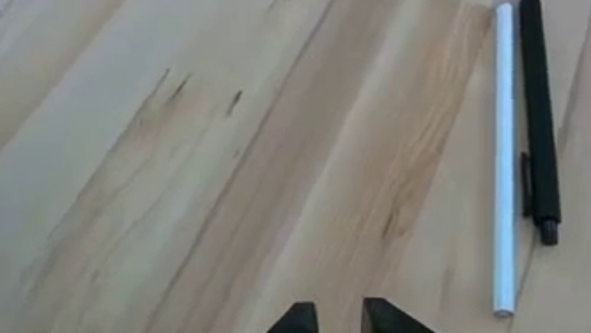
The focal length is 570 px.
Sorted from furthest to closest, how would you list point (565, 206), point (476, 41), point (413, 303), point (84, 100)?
1. point (476, 41)
2. point (84, 100)
3. point (565, 206)
4. point (413, 303)

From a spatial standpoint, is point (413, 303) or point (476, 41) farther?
point (476, 41)

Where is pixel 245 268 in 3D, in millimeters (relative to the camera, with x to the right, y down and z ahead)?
(-19, 39, 216)

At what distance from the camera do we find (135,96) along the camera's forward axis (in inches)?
10.41

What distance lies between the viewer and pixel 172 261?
0.217m

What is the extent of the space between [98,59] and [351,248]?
0.153 metres

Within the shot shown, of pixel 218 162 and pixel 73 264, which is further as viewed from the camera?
pixel 218 162

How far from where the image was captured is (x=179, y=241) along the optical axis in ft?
0.730

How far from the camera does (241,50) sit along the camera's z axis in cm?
28.2

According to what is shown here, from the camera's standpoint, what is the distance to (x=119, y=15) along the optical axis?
0.968 ft

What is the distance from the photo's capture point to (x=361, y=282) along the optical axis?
8.39 inches

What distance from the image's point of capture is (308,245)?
0.222 metres

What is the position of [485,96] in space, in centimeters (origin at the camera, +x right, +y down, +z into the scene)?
(8.6, -3.1, 26.5)

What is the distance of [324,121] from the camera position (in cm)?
25.7

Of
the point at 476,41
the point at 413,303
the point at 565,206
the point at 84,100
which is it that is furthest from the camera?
the point at 476,41

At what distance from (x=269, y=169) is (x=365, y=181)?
0.040 metres

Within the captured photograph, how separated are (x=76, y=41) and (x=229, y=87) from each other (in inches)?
3.23

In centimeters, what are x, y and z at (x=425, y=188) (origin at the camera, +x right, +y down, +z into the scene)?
(5.3, 1.0, 23.7)

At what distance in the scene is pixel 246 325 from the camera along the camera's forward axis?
20.3cm

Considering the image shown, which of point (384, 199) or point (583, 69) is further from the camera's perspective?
point (583, 69)

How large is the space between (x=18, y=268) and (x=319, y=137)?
0.436 feet

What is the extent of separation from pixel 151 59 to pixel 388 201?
0.433 feet

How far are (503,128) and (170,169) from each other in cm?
14.3
